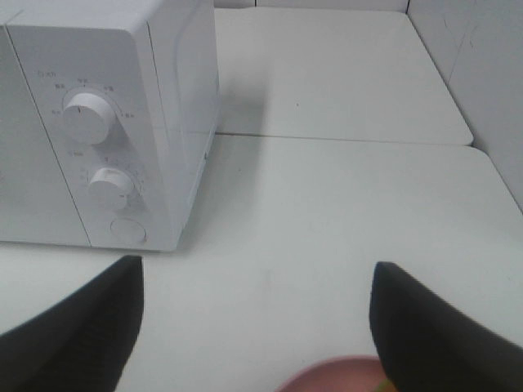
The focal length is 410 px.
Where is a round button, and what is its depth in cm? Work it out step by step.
Location: (90, 118)
Opposite edges: (75, 139), (101, 98)
Span in pixels = √((101 − 75)² + (139 − 98)²) = 49 px
Real span ≈ 4.0 cm
Depth = focal length × real span / span in pixels = 410 × 4.0 / 49 = 33.5 cm
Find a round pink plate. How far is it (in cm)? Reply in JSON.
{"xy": [347, 373], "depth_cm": 33.5}
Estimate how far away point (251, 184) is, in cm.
52.7
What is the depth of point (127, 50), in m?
0.294
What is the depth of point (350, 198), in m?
0.506
